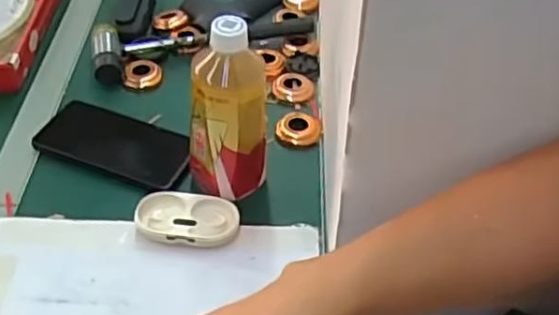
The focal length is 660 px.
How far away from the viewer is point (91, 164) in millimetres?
665

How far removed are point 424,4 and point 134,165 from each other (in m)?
0.376

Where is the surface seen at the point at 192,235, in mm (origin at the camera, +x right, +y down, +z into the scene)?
(-80, 71, 598)

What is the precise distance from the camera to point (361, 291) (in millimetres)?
383

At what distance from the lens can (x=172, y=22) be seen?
2.739 ft

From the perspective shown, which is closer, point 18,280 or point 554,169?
point 554,169

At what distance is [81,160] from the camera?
26.34 inches

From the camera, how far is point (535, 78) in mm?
406

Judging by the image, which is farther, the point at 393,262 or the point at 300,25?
the point at 300,25

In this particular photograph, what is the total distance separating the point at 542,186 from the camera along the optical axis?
0.398 meters

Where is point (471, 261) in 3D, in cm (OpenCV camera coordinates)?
(11.2, 6.0, 38.7)

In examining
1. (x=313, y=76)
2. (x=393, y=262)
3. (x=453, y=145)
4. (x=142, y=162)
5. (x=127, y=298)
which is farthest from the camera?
(x=313, y=76)

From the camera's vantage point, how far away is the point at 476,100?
41.9 centimetres

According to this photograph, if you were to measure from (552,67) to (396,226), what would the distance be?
13.4 centimetres

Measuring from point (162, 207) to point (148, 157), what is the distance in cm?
8.0

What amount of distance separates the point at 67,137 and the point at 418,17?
0.427 metres

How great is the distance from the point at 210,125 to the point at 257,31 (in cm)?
27.9

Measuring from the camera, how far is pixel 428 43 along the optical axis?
39.7cm

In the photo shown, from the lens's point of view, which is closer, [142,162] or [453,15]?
[453,15]

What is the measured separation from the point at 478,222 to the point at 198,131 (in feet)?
0.948

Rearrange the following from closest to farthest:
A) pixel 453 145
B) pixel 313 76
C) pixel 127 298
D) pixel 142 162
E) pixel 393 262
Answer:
1. pixel 393 262
2. pixel 453 145
3. pixel 127 298
4. pixel 142 162
5. pixel 313 76

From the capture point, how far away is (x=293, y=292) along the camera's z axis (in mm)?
391

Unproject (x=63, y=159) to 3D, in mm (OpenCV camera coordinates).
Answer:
(-224, 2, 675)
